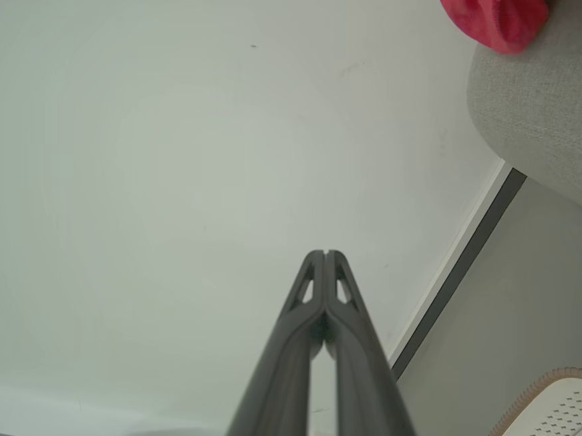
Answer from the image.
- the spot at [326, 406] depth: 886 millimeters
- the spot at [572, 224] z distance from camera: 520 millimeters
- camera range to the spot at [410, 127]: 605 millimeters
